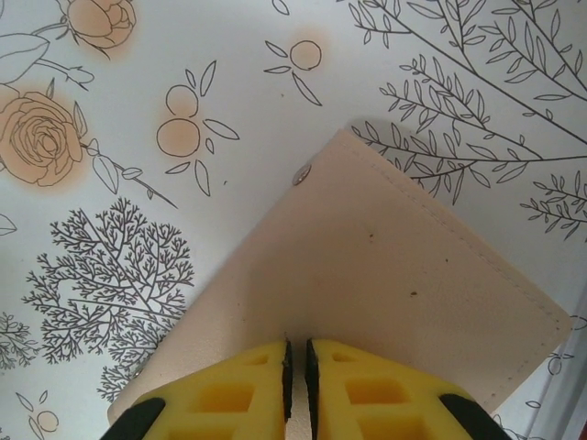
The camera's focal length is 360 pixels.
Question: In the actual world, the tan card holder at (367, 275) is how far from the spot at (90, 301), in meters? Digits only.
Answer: 0.085

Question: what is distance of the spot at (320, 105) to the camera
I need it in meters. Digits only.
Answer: 0.099

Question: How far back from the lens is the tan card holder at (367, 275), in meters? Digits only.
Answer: 0.089

